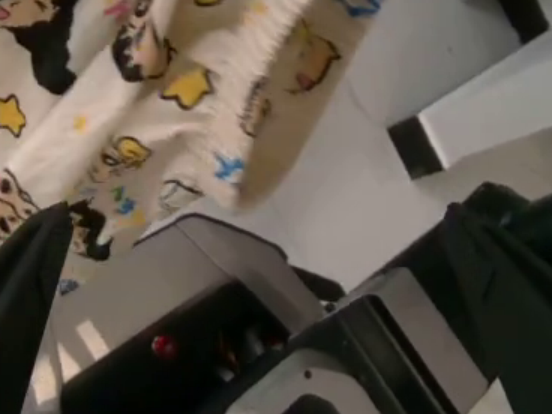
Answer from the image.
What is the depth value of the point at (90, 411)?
About 50.8 cm.

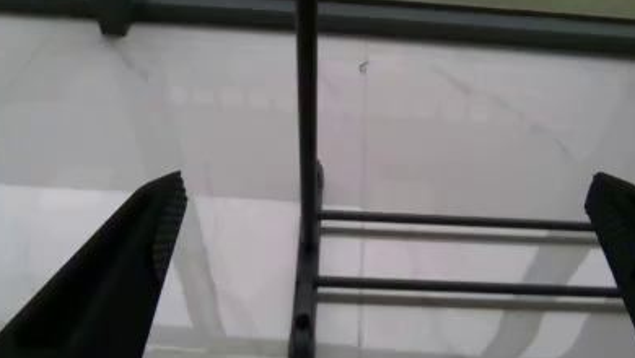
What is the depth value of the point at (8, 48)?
About 133.9 cm.

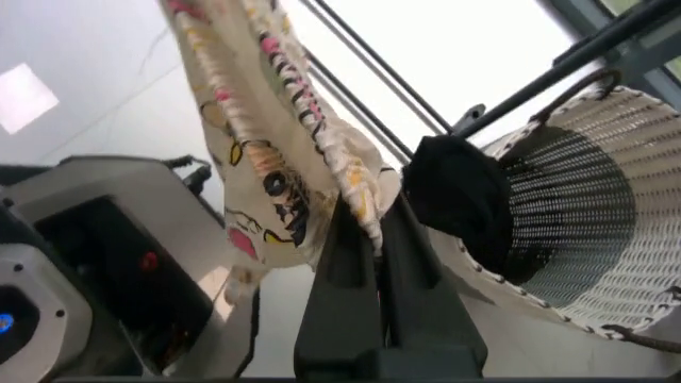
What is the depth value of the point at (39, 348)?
About 32.3 cm.

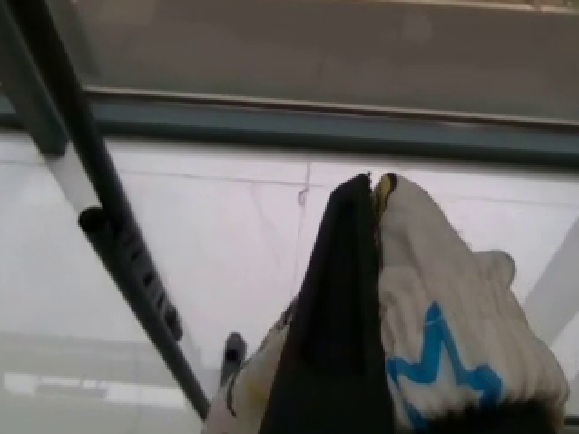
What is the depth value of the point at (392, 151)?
About 146.2 cm.

